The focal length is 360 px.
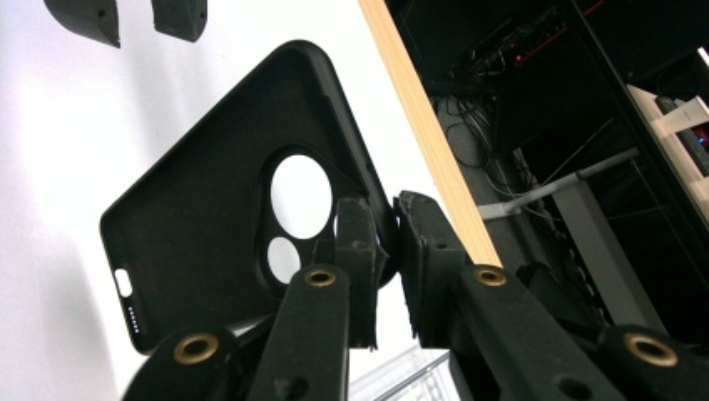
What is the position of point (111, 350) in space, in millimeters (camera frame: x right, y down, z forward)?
(-140, 87, 209)

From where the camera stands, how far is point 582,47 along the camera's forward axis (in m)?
0.929

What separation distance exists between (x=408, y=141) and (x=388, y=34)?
0.222 meters

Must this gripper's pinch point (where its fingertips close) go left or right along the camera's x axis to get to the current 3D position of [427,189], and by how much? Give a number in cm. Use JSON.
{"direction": "right", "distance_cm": 8.0}

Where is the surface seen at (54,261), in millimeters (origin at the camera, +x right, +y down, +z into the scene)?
(-175, 35, 210)

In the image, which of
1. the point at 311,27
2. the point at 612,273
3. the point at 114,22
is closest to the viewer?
the point at 114,22

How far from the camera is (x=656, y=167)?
84.8 centimetres

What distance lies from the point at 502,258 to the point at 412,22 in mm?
1128

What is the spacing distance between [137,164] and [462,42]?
1.556 metres

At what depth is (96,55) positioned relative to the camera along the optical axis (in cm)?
27.2

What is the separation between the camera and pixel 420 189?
43.0cm

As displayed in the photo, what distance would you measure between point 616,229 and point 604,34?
2.722 ft

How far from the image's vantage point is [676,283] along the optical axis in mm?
1532

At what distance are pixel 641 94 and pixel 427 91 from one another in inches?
33.55

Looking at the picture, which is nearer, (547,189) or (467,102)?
(547,189)

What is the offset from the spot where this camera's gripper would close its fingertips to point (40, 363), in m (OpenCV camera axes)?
(-0.174, 0.078, 0.078)

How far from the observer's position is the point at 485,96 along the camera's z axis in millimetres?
2019

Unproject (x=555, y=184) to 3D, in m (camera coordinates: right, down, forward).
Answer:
(0.862, -0.069, 1.532)

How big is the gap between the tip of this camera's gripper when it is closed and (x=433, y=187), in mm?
346

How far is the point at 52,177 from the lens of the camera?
22.6cm

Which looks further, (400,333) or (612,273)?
(612,273)

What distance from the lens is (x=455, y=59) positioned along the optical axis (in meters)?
1.580

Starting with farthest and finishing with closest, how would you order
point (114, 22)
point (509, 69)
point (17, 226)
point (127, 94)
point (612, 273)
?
point (509, 69)
point (612, 273)
point (127, 94)
point (17, 226)
point (114, 22)

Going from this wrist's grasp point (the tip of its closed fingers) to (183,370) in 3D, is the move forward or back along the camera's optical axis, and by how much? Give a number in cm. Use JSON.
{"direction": "back", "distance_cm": 5.9}

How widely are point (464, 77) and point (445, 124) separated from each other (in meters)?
0.282

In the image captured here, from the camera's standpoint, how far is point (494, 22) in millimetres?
1429

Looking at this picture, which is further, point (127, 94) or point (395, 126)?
point (395, 126)
